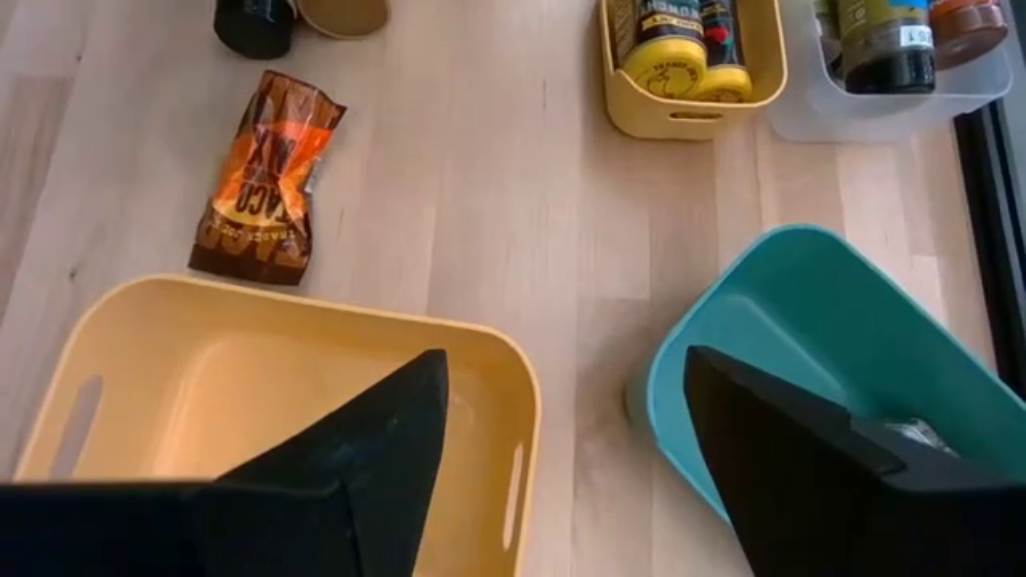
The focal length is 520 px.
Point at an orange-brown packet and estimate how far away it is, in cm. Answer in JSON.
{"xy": [265, 178], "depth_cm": 30.6}
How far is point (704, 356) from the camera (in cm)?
9.9
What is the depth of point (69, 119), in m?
0.323
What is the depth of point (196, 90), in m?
0.337
